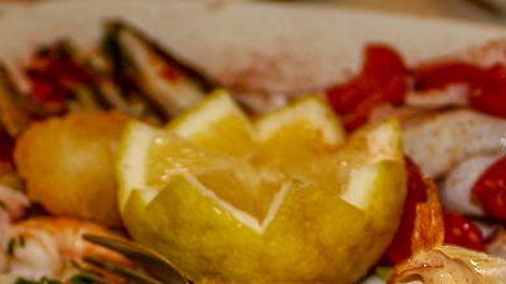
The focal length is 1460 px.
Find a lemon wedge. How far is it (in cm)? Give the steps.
Position in the image: (261, 191)
Edges: (117, 183), (404, 198)
Size in pixels = √((404 - 117)² + (198 - 183)²) = 287 px
Actual size ≈ 7.0 cm
Depth = focal length × actual size / size in pixels = 1460 × 7.0 / 287 = 35.6 cm
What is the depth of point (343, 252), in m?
0.350
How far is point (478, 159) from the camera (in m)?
0.386
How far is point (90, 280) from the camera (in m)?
0.358
